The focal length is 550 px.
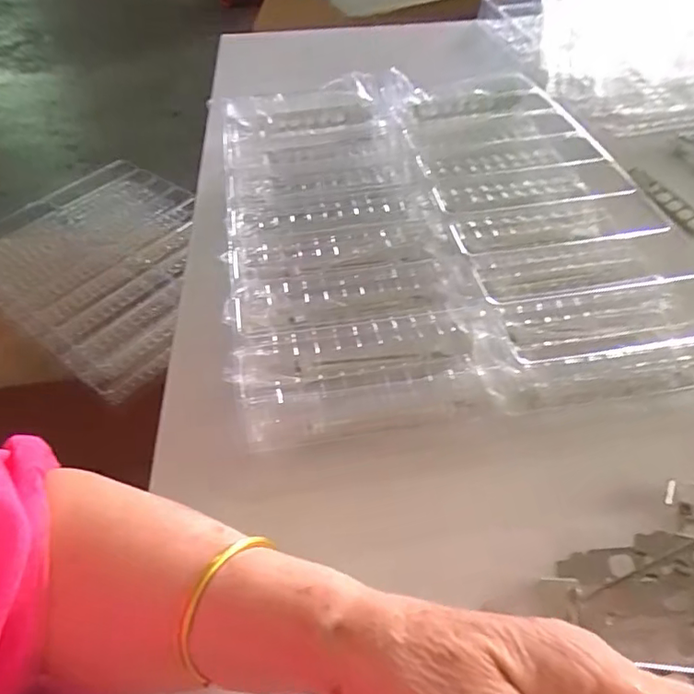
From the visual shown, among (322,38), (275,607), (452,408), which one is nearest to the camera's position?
(275,607)

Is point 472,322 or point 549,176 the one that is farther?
point 549,176

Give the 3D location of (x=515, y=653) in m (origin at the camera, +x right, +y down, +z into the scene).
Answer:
(0.053, 0.097, 0.174)

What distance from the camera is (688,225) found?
0.513 metres

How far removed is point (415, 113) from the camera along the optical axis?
0.574 metres

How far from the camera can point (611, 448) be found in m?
0.368

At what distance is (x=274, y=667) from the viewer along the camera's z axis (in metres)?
0.233

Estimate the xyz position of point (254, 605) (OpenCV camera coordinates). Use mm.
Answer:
(-40, 110, 236)

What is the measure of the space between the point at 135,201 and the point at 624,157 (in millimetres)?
751

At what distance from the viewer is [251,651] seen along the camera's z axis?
0.772 ft

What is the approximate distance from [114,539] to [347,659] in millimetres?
131

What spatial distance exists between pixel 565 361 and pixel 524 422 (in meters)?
0.053

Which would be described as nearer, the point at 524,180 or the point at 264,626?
the point at 264,626

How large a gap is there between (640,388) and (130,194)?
86.3cm

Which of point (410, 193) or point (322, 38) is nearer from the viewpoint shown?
point (410, 193)

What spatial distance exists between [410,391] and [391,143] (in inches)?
10.64

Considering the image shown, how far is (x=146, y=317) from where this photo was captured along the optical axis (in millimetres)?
779

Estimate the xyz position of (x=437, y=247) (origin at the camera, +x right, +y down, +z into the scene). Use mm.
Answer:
(74, -82, 450)

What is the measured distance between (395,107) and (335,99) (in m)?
0.062

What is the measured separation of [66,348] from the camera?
736mm

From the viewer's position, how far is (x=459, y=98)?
0.582 metres

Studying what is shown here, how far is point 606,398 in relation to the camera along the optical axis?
37.8 cm

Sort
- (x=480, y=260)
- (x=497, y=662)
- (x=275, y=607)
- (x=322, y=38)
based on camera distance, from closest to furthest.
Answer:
(x=497, y=662) → (x=275, y=607) → (x=480, y=260) → (x=322, y=38)
